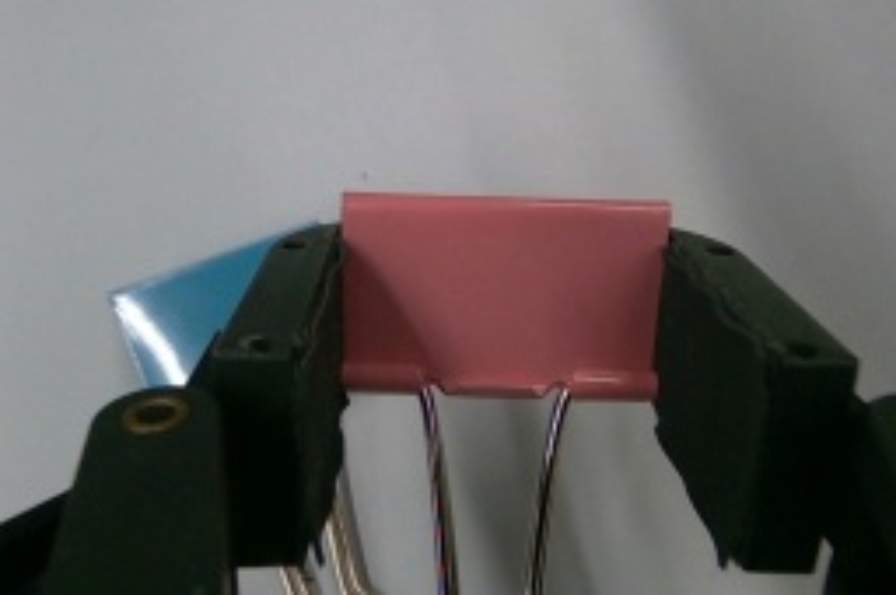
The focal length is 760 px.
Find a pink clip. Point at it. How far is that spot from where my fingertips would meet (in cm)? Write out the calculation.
Where the fingertips would meet: pixel (483, 271), depth ≈ 11.2 cm
Pink clip: pixel (502, 288), depth ≈ 9.4 cm
Ahead = object depth - fingertip depth = 9.4 - 11.2 = -1.8 cm
Right of the fingertips ≈ 0.1 cm
Down from the fingertips ≈ 0.1 cm
Straight-line distance = √(ahead² + right² + down²) = √((-1.8)² + 0.1² + 0.1²) = 1.8 cm
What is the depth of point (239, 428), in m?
0.070
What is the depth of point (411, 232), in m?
0.094
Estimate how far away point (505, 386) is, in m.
0.094
